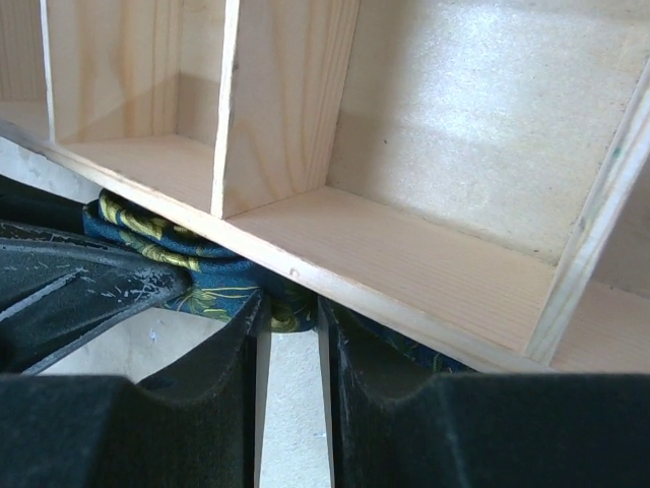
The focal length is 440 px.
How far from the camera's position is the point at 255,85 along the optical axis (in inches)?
4.01

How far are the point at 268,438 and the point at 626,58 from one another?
0.628 feet

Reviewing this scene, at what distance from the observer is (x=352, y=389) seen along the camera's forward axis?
73 mm

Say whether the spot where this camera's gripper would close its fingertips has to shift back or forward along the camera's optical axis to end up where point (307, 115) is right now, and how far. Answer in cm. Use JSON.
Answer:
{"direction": "back", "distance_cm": 2.3}

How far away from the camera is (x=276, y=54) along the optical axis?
0.104 m

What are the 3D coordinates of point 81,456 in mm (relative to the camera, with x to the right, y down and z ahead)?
(-17, 15, 30)

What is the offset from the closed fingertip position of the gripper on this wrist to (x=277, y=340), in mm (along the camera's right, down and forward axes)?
(-9, 22, 34)

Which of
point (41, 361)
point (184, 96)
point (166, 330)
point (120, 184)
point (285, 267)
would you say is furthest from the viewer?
point (166, 330)

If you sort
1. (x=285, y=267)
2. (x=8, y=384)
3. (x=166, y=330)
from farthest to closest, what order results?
(x=166, y=330) → (x=285, y=267) → (x=8, y=384)

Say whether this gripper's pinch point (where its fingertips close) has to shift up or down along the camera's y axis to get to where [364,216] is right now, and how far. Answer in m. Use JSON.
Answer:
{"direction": "up", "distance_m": 0.026}

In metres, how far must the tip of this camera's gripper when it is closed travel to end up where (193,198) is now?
0.049

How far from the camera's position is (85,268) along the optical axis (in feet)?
0.466

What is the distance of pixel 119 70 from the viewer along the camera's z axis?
15.1cm

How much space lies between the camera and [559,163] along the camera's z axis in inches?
4.46

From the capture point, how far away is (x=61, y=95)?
13.6 cm

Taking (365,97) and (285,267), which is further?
(365,97)

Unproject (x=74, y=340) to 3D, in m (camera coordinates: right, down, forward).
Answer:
(-0.089, 0.034, 0.149)

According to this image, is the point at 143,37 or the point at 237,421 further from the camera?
the point at 143,37

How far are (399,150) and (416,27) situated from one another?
0.110ft

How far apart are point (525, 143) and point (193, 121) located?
123mm

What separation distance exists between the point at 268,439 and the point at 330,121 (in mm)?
148

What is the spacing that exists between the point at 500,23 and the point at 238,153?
7.2 centimetres

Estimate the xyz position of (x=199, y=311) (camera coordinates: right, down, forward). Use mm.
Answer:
(-46, 25, 159)

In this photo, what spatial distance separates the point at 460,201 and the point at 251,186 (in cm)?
6.0

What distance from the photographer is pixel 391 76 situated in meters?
0.130

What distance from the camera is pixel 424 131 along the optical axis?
12.9cm

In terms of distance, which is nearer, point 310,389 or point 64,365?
point 310,389
